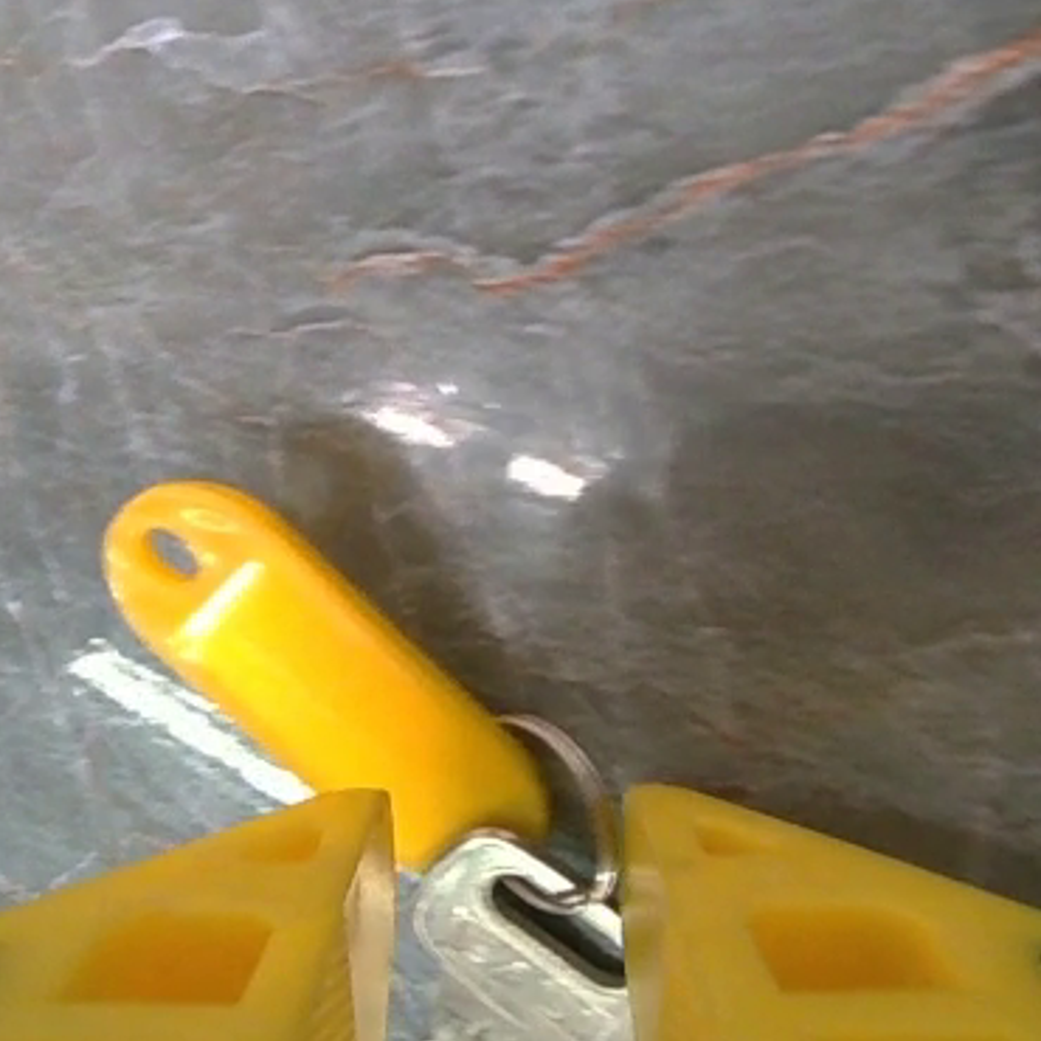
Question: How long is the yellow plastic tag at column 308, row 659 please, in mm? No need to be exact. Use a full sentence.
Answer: The maximum extent of the yellow plastic tag at column 308, row 659 is roughly 42 millimeters.

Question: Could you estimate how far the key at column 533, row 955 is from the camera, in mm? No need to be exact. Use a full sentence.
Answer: The depth of the key at column 533, row 955 is 101 millimeters.

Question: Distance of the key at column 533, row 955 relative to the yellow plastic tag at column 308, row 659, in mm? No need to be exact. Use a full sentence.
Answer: The vector from the yellow plastic tag at column 308, row 659 to the key at column 533, row 955 has a length of 35 millimeters.

